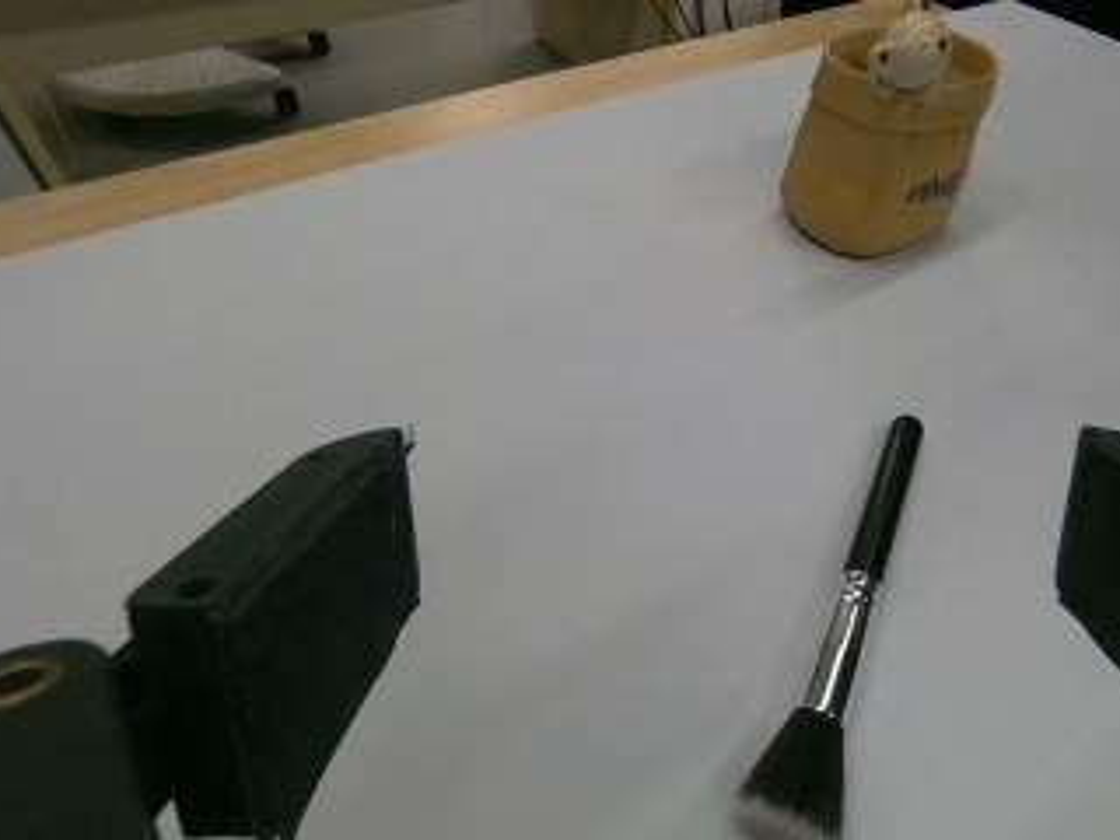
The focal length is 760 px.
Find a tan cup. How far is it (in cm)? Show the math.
Location: (883, 148)
Opposite edges: (807, 114), (967, 165)
Apparent size = sqrt((967 - 807)^2 + (165 - 114)^2) = 168 px
Real size: about 7.3 cm
Distance = focal length * real size / apparent size = 760 * 7.3 / 168 = 33.0 cm
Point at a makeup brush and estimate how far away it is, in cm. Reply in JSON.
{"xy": [789, 796], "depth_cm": 17.1}
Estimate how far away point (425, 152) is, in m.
0.40
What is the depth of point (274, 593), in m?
0.06
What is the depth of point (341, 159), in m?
0.43
